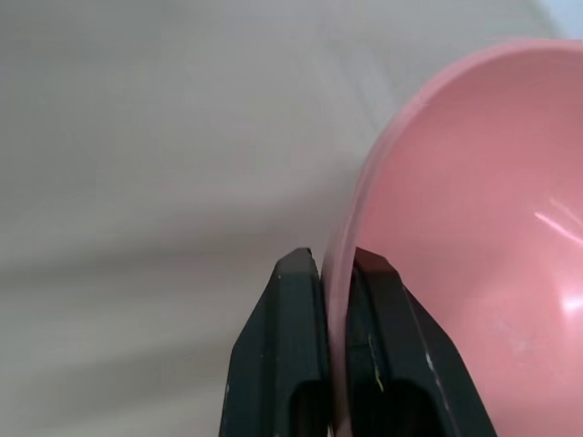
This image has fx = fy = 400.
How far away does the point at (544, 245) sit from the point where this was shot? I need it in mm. about 138 mm
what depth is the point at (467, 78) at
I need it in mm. about 76 mm
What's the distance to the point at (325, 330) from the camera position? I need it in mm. about 66 mm
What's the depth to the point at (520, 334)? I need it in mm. about 135 mm
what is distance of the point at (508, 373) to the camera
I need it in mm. about 129 mm
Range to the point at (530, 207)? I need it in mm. about 131 mm
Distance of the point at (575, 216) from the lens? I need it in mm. about 133 mm
